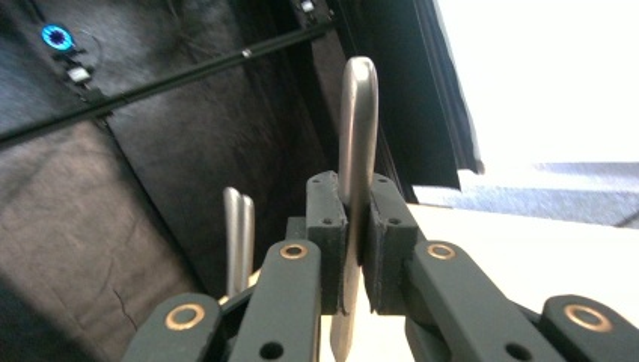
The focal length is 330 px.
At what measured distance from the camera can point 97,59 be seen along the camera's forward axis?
3.427ft

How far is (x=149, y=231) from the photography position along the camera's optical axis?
115.9 cm

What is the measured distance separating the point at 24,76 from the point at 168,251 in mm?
685

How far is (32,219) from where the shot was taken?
0.967 metres

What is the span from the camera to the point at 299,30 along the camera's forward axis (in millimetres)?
1416

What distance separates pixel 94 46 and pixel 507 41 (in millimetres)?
1708

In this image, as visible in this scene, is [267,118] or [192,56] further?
[267,118]

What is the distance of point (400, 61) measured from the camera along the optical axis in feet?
4.498

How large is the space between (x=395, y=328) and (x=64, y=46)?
3.937 ft

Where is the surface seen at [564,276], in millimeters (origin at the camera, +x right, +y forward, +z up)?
(258, 341, -101)

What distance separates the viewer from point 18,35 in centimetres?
93.6

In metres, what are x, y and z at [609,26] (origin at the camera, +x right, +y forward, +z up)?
(1.124, 1.261, 0.596)

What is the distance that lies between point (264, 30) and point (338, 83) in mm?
418

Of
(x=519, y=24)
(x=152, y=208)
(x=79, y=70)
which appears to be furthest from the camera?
(x=519, y=24)

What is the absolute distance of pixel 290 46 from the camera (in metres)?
1.415

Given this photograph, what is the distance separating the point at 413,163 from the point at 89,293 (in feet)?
4.513

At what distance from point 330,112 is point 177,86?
0.698 m

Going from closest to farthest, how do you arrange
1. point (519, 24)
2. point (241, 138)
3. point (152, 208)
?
point (152, 208) < point (241, 138) < point (519, 24)

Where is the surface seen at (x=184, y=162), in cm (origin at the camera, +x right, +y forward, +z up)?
(-49.6, 120.8, 6.8)

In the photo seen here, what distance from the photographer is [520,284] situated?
1.158 feet

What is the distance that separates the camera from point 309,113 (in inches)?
59.27

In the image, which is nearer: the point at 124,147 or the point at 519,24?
the point at 124,147

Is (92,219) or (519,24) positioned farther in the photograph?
(519,24)
